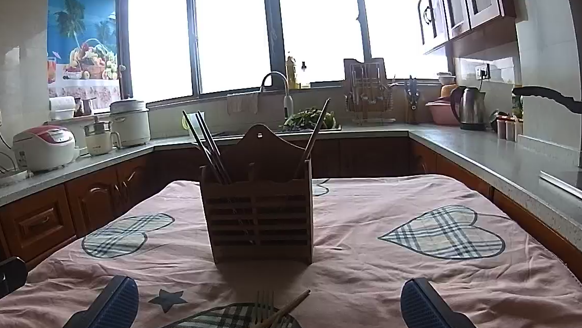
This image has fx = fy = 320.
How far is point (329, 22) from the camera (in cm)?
209.5
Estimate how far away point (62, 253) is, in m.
0.463
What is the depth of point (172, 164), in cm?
179.1
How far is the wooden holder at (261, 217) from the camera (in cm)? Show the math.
Physical size ≈ 19.4 cm
Edges: (258, 260), (261, 124)
Apparent size = sqrt((261 - 258)^2 + (260 - 124)^2) = 136 px
Depth = focal length * physical size / apparent size = 320 * 19.4 / 136 = 45.6 cm
